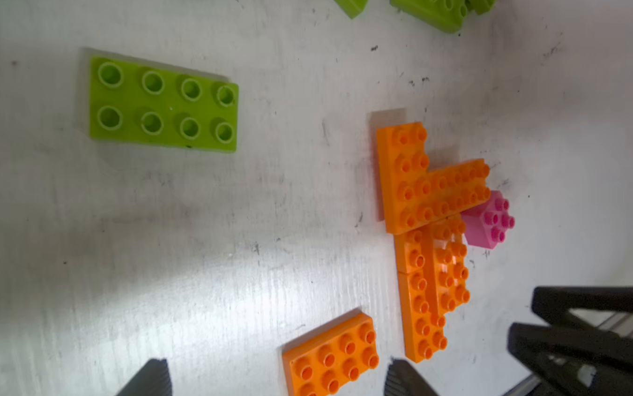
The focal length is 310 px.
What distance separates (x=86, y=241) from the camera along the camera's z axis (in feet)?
0.406

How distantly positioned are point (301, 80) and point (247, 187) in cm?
6.6

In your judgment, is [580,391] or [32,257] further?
[580,391]

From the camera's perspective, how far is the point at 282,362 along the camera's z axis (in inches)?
7.23

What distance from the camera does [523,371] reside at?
33.9 cm

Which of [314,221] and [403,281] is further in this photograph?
[403,281]

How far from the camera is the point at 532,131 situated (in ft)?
1.056

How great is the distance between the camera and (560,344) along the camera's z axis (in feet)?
0.534

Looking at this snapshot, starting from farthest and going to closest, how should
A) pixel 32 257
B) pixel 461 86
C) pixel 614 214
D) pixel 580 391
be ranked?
1. pixel 614 214
2. pixel 461 86
3. pixel 580 391
4. pixel 32 257

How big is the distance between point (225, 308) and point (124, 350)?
49mm

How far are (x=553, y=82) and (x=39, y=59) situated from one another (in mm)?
411

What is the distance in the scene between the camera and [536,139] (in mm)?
325

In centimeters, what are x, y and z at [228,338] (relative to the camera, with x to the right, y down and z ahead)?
(-4.8, 7.1, 16.3)

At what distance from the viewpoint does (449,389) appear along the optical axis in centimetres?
27.4

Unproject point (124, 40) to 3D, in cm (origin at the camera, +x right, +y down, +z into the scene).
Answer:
(-8.5, -6.5, 12.8)

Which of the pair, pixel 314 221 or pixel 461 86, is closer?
pixel 314 221

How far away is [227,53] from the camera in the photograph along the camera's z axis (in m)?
0.154

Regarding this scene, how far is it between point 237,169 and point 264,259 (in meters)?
0.049

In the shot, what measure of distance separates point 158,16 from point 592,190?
47.2 centimetres

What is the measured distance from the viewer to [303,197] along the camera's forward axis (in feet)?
0.605

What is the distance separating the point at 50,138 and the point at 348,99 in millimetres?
156

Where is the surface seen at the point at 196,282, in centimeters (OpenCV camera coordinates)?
(-6.1, 4.0, 15.2)

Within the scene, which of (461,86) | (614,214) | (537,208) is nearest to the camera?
(461,86)
